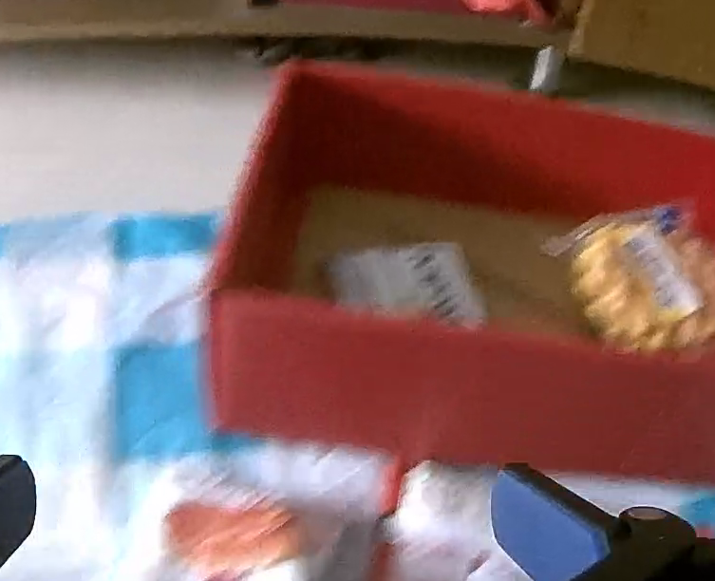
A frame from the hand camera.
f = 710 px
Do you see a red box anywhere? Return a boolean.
True
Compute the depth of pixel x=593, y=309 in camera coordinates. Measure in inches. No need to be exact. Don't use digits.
Twelve inches
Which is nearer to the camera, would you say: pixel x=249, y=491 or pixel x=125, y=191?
Pixel x=249, y=491
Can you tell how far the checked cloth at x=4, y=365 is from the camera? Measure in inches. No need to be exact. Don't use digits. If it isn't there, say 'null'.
Ten inches
